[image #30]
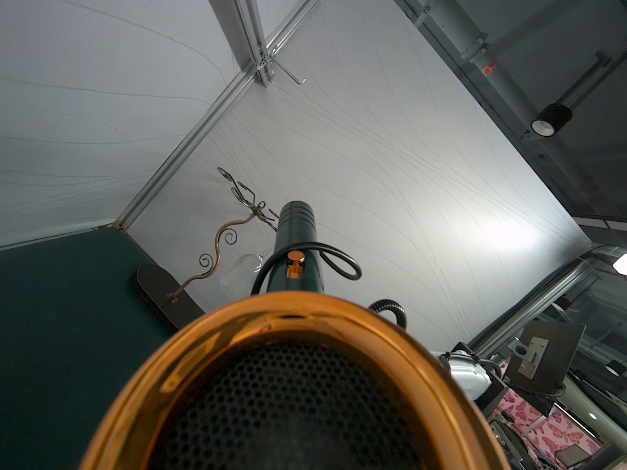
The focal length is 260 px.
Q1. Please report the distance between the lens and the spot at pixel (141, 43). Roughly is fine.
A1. 36 cm.

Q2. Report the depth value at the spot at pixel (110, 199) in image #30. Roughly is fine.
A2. 60 cm.

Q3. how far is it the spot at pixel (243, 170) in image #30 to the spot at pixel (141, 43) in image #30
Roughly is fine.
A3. 40 cm.

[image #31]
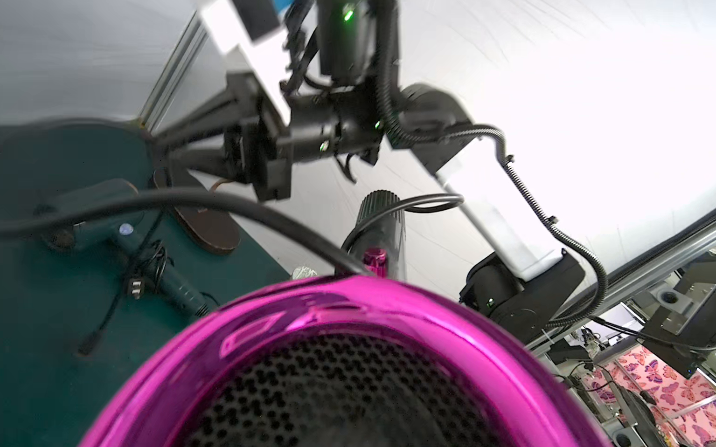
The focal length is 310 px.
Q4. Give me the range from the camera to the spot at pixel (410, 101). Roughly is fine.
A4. 28 cm.

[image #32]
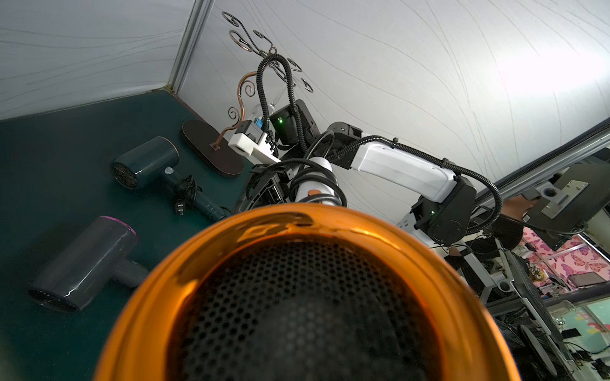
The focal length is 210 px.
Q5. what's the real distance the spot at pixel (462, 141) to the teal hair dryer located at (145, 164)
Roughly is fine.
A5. 83 cm.

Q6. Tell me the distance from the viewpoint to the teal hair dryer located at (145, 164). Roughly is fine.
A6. 43 cm.

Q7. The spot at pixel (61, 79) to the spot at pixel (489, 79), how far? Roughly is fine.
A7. 99 cm.

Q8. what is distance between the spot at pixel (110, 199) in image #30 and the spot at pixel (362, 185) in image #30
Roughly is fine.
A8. 66 cm.

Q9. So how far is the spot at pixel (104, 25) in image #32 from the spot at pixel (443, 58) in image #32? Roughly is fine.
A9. 79 cm.

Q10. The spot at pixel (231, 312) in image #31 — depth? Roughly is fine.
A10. 7 cm.

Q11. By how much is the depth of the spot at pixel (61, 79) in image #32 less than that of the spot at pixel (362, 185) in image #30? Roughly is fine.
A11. 35 cm.

